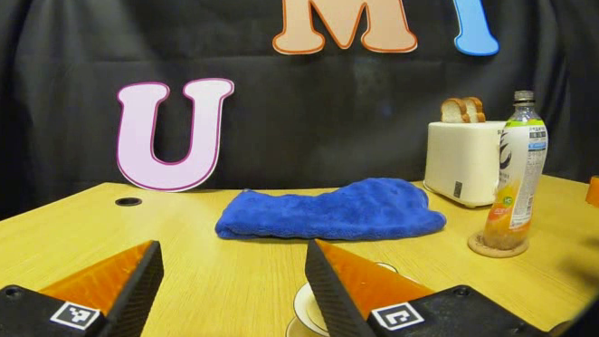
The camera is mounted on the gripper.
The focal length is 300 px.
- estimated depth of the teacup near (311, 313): 153 millimetres
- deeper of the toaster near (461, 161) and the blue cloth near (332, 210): The toaster
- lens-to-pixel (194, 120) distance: 648 millimetres
